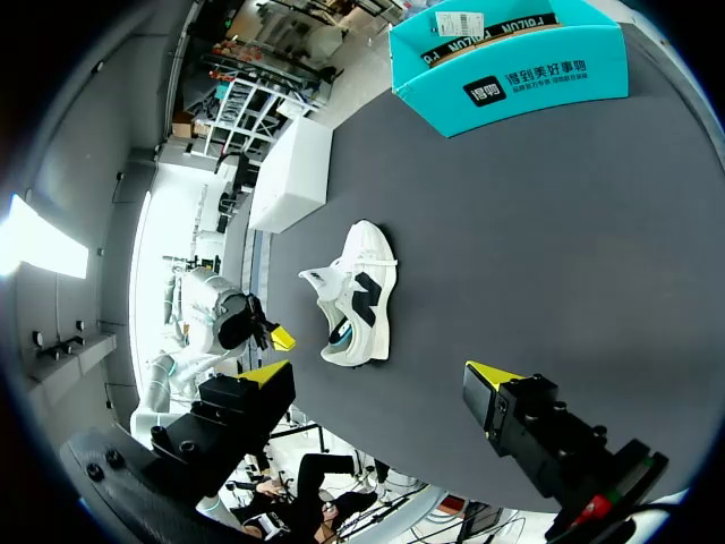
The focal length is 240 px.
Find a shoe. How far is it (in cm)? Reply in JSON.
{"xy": [354, 288], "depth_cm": 42.5}
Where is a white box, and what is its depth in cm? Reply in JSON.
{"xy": [290, 189], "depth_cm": 59.1}
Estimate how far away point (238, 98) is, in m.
2.275
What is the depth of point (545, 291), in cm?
26.8
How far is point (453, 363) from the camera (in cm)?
35.8
